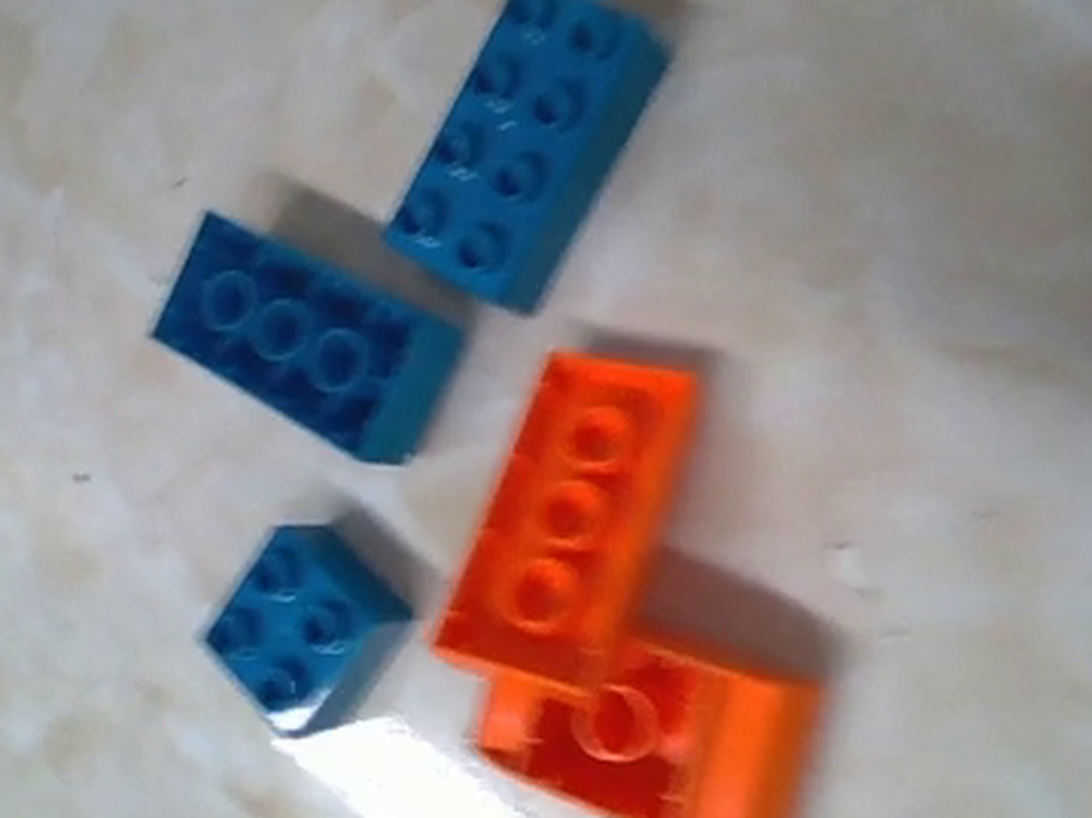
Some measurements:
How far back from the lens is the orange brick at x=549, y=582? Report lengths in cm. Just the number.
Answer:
21.7
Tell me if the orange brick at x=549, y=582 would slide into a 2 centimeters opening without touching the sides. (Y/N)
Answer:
N
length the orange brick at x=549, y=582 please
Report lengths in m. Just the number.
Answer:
0.064
